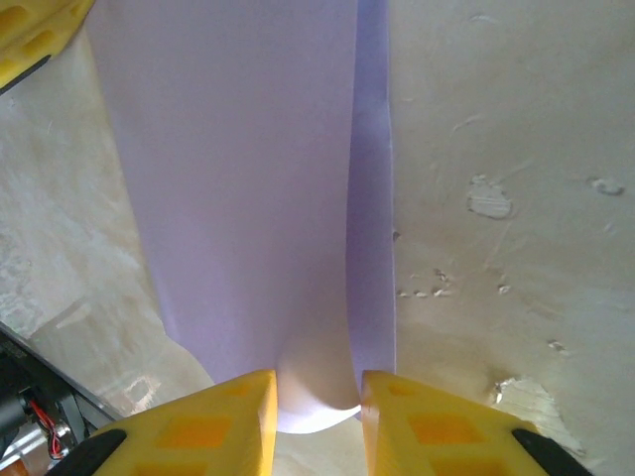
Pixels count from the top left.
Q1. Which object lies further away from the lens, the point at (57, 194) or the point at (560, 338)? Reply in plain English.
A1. Between the point at (57, 194) and the point at (560, 338), the greater distance from the camera belongs to the point at (57, 194).

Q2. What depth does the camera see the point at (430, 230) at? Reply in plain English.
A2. The point at (430, 230) sits 3 inches from the camera.

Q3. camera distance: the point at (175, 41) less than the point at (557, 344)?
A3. No

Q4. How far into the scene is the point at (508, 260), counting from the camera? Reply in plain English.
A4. Measured from the camera, the point at (508, 260) is 3 inches away.

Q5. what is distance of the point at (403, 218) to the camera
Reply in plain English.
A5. From where the picture was taken, the point at (403, 218) is about 3 inches away.

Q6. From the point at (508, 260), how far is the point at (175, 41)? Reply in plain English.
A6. Going straight from the point at (508, 260) to the point at (175, 41) covers 4 inches.

